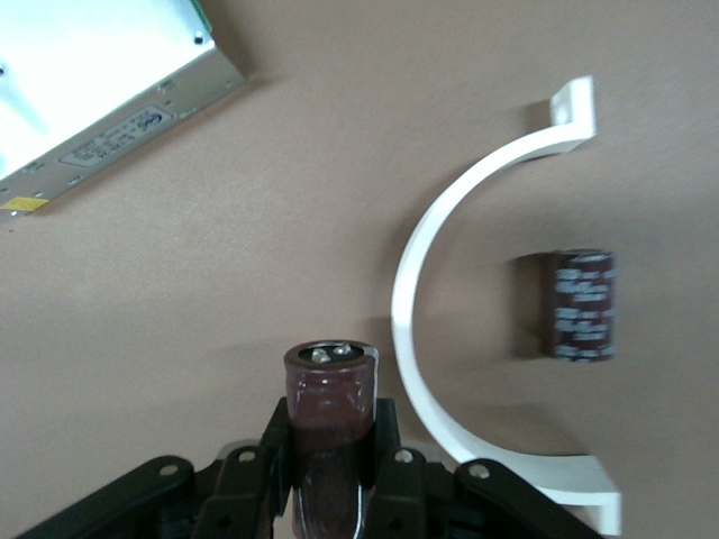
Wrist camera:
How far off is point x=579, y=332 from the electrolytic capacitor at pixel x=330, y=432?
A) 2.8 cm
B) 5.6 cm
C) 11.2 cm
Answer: C
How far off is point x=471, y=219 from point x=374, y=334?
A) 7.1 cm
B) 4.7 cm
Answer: A
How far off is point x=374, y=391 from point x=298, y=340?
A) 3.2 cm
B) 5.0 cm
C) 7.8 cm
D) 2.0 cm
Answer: C
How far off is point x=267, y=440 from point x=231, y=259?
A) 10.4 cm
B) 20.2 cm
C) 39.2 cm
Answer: A
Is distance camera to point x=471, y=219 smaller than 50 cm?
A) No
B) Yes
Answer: B
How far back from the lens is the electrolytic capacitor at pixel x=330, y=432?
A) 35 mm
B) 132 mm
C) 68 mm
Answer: B
